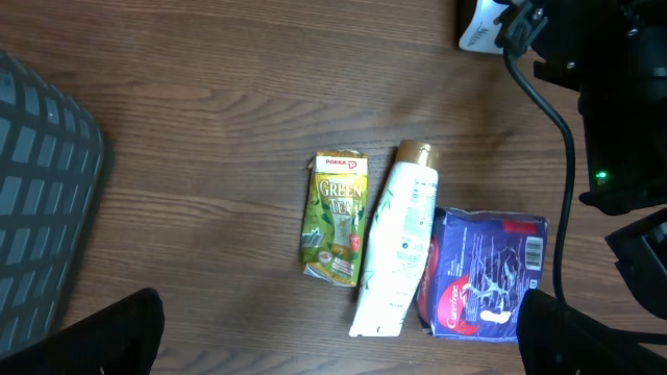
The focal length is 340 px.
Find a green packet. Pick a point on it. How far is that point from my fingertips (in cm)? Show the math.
Where the fingertips would meet: pixel (331, 308), depth ≈ 9.5 cm
Green packet: pixel (335, 219), depth ≈ 34.0 cm
Ahead = object depth - fingertip depth = 34.0 - 9.5 = 24.5 cm
Right of the fingertips ≈ 0.1 cm
Down from the fingertips ≈ -0.3 cm
Straight-line distance = sqrt(ahead^2 + right^2 + down^2) = sqrt(24.5^2 + 0.1^2 + (-0.3)^2) = 24.5 cm
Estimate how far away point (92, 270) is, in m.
0.36
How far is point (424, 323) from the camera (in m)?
0.35
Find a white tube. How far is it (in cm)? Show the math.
Position in the image: (399, 235)
Edges: (380, 335), (418, 143)
Apparent size = sqrt((418 - 380)^2 + (335 - 143)^2) = 196 px
Actual size ≈ 20.6 cm
Depth = focal length * actual size / apparent size = 340 * 20.6 / 196 = 35.7 cm
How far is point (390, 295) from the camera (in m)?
0.34
